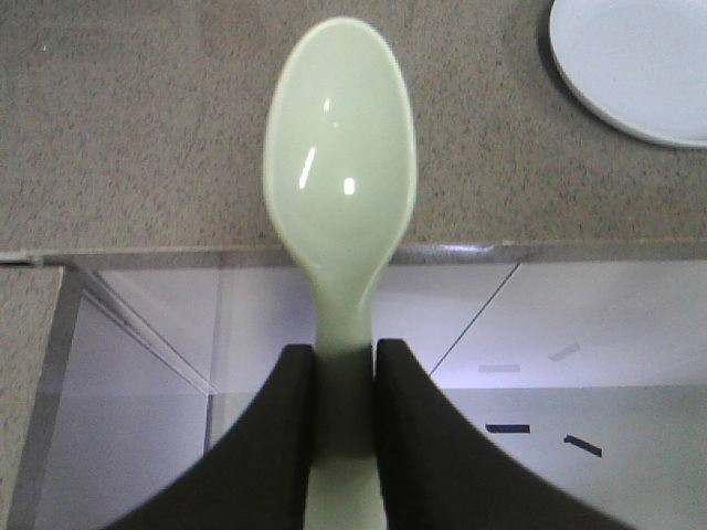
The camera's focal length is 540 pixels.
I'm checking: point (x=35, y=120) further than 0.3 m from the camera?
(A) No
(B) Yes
B
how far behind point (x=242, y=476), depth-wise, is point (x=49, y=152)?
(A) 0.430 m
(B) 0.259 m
A
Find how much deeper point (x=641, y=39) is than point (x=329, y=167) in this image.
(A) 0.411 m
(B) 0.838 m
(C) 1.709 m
A
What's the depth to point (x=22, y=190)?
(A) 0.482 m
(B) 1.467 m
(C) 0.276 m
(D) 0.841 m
A
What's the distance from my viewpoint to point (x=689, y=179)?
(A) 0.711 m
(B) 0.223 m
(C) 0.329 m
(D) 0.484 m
D
